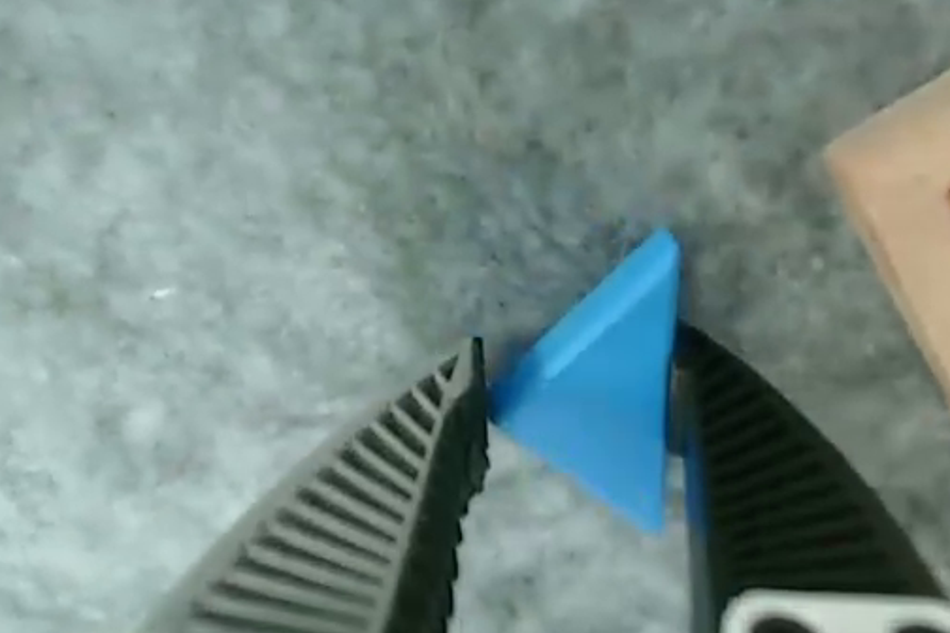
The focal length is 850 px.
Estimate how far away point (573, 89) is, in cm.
10.5
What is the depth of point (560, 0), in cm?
10.0
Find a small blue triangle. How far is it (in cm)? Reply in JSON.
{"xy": [585, 394], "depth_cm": 11.5}
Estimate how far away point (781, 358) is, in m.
0.12
